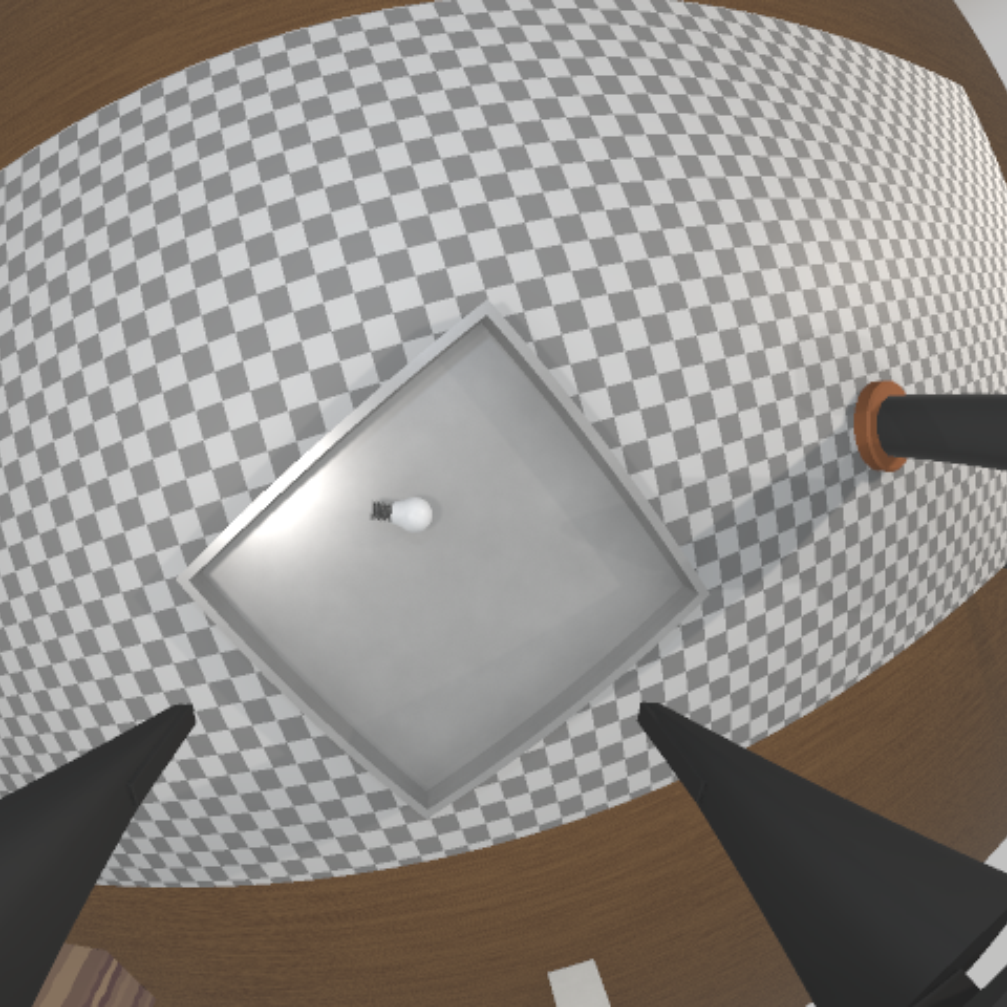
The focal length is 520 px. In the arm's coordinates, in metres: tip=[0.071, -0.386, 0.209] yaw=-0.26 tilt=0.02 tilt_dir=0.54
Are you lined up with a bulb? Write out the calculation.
Bulb: at (405, 512)
Spot straight below the gripper: (409, 529)
Error right in the picture ≈ -0.003 m
Error up in the picture ≈ 0.012 m
Picture right, in the arm's axes = (cos(yaw), sin(yaw)) = (cos(-0.26), sin(-0.26)) = (0.966, -0.257)
Picture up, in the arm's axes = (-sin(yaw), cos(yaw)) = (0.257, 0.966)
Move = error right × picture right + error up × picture up = -0.003 × (0.966, -0.257) + 0.012 × (0.257, 0.966) = (0.000, 0.012) m
Goal = tip + move = (0.071, -0.386) + (0.000, 0.012) = (0.071, -0.374) m
Distance to move = √(0.000² + 0.012²) = 0.012 m
Lined up (within 0.02 m)? 0.012 < 0.02, so yes
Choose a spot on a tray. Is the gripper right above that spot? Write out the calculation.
Tray: at (460, 594)
Spot straight below the gripper: (409, 529)
Error right in the picture ≈ 0.037 m
Error up in the picture ≈ -0.052 m
Picture right, in the arm's axes = (cos(yaw), sin(yaw)) = (cos(-0.26), sin(-0.26)) = (0.966, -0.257)
Picture up, in the arm's axes = (-sin(yaw), cos(yaw)) = (0.257, 0.966)
Move = error right × picture right + error up × picture up = 0.037 × (0.966, -0.257) + (-0.052) × (0.257, 0.966) = (0.022, -0.060) m
Goal = tip + move = (0.071, -0.386) + (0.022, -0.060) = (0.093, -0.446) m
Distance to move = √(0.022² + (-0.060)²) = 0.064 m
Lined up (within 0.02 m)? 0.064 ≥ 0.02, so no
